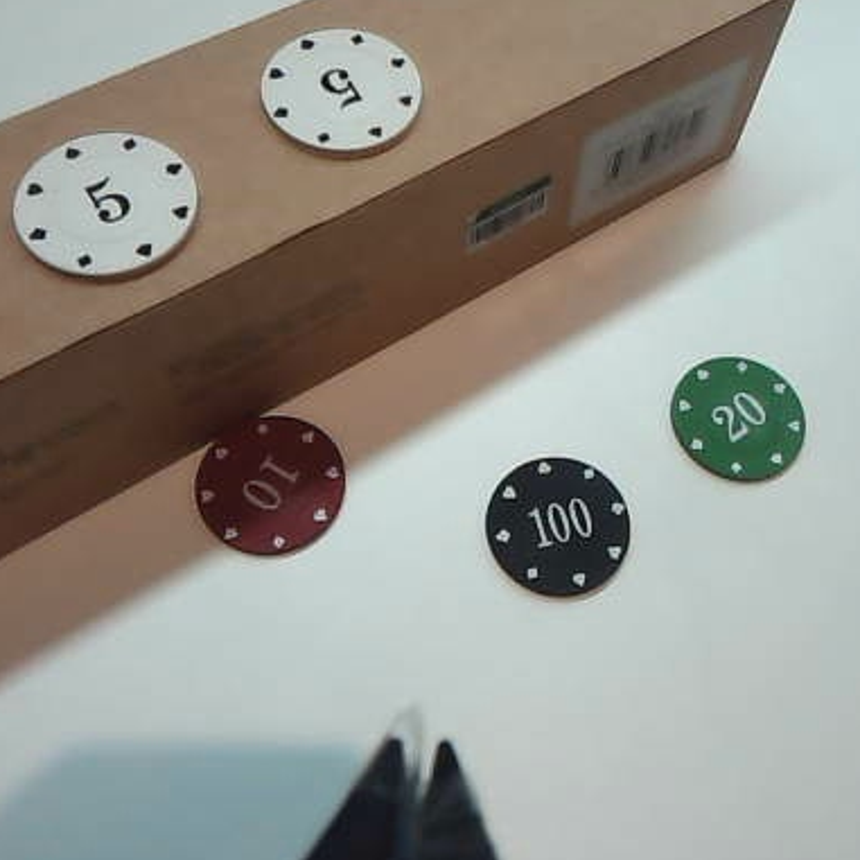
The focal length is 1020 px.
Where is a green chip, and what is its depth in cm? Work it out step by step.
Pixel: (736, 418)
Endpoints: (671, 419), (804, 419)
Span in pixels = 804 - 671 = 133 px
Actual span ≈ 3.9 cm
Distance from the camera = focal length * actual span / span in pixels = 1020 * 3.9 / 133 = 29.9 cm
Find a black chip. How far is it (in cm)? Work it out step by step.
Pixel: (560, 527)
Endpoints: (487, 522), (631, 534)
Span in pixels = sqrt((631 - 487)^2 + (534 - 522)^2) = 144 px
Actual span ≈ 3.9 cm
Distance from the camera = focal length * actual span / span in pixels = 1020 * 3.9 / 144 = 27.6 cm
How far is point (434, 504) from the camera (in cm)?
27.2
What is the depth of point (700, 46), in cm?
27.4
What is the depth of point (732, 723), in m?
0.253
